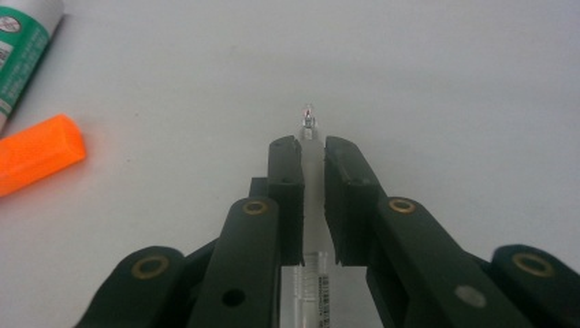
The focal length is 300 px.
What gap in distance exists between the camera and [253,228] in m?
0.067

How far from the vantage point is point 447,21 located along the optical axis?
168 mm

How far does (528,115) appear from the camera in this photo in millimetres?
141

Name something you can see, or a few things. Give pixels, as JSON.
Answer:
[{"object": "clear pen", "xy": [311, 205]}]

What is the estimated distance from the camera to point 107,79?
167mm

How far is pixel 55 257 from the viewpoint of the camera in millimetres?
128

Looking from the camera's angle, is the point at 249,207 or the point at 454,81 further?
the point at 454,81

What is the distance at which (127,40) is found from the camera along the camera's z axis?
17.9cm

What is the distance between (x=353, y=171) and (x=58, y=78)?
182 mm

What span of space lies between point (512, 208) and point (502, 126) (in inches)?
1.59

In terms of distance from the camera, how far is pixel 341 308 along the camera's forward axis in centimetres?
10.4

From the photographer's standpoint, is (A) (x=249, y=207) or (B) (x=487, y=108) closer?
(A) (x=249, y=207)

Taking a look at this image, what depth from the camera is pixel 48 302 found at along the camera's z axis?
0.395 feet

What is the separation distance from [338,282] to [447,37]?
14.5 cm

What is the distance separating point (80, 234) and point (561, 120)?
0.227m

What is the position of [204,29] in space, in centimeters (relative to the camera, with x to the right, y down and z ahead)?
(-5.1, -8.1, 17.8)

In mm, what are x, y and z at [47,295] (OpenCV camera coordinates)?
(-100, 54, 122)

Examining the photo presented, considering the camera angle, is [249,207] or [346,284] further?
[346,284]
